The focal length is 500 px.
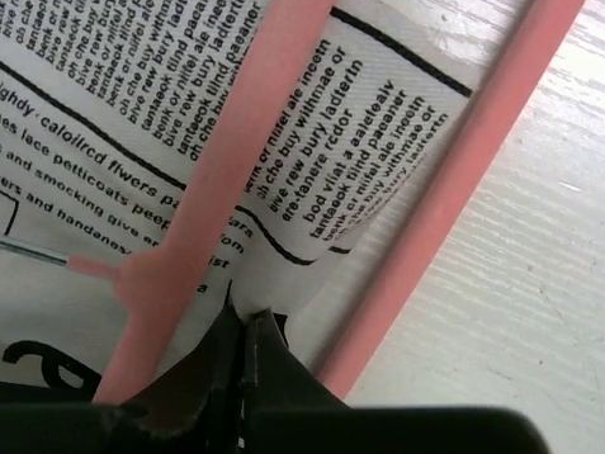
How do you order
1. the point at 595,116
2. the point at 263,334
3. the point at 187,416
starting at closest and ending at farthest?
the point at 187,416 → the point at 263,334 → the point at 595,116

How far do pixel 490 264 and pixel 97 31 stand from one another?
11.9 centimetres

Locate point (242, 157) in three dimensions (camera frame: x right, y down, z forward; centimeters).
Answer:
(-1.4, -1.6, 11.5)

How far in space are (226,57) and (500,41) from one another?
70mm

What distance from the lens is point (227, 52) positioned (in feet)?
0.372

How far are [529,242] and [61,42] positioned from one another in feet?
0.433

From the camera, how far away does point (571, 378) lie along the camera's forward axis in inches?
5.79

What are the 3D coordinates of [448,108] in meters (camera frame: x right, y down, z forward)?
(0.032, -0.026, 0.115)

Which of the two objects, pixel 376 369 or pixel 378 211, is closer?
pixel 378 211

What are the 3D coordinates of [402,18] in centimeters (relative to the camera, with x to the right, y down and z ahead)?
(2.2, -4.5, 11.3)

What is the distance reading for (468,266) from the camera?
0.474ft

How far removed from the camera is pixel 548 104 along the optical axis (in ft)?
0.442

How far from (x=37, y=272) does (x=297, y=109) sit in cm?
9.0

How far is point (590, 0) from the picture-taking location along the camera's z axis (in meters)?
0.129

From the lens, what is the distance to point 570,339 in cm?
14.5

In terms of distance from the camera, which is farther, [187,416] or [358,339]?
[358,339]

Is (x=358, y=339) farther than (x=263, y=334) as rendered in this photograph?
Yes

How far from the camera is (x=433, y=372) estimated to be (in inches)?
5.95

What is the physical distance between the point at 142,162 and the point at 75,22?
36mm

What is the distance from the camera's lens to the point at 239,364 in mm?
99

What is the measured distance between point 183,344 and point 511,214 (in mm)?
98

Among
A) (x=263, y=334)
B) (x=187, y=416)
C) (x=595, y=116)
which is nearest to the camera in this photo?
(x=187, y=416)

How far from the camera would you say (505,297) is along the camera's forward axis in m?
0.145
